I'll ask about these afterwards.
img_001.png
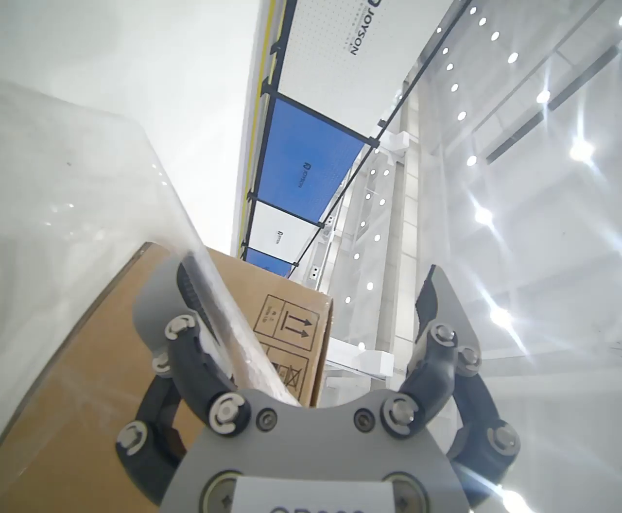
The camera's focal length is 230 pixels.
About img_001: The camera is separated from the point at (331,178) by 2.67 m.
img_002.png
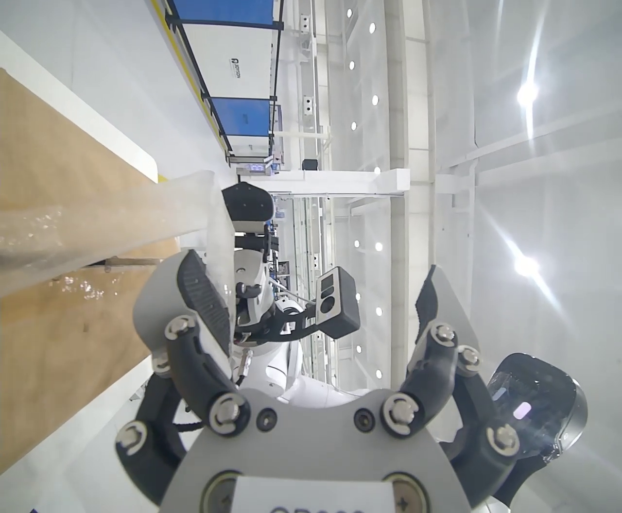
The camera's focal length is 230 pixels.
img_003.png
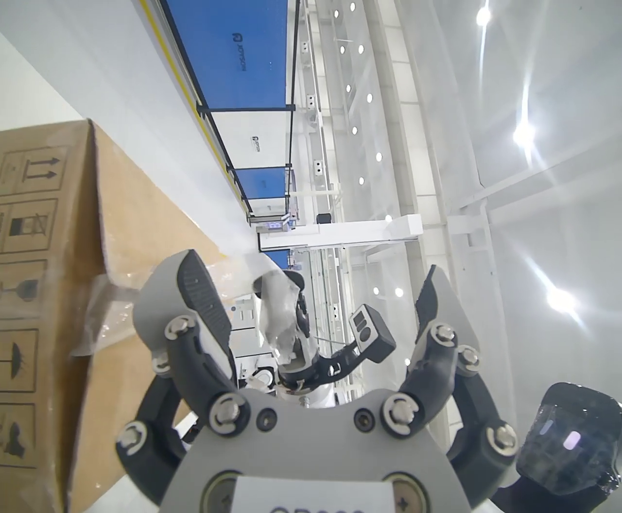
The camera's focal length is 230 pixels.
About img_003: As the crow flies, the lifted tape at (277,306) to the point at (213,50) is 2.80 m.
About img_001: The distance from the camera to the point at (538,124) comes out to 6.84 m.
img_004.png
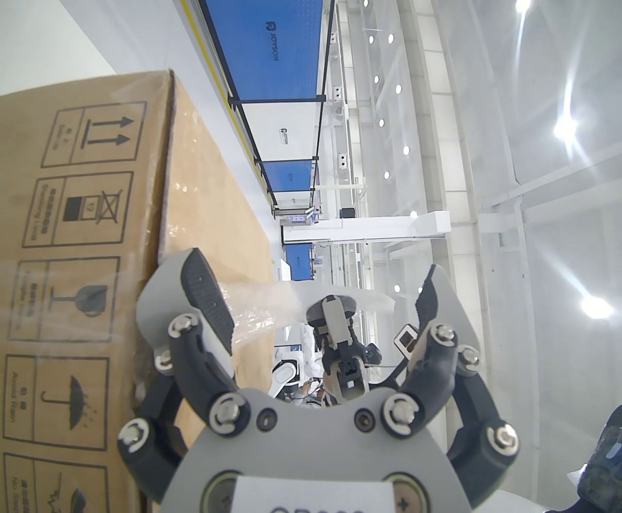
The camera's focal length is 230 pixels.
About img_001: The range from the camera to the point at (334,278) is 9.92 m.
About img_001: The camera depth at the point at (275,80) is 1.96 m.
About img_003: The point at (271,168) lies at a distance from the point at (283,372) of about 4.38 m.
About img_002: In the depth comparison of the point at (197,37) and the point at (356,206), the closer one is the point at (197,37).
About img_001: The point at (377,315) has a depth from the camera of 8.93 m.
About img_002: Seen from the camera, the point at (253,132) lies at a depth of 4.83 m.
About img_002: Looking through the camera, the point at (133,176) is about 0.27 m away.
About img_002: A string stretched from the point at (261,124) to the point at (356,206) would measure 5.77 m.
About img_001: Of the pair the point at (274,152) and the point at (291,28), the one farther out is the point at (274,152).
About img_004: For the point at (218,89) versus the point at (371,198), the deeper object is the point at (371,198).
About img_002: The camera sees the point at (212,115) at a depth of 4.08 m.
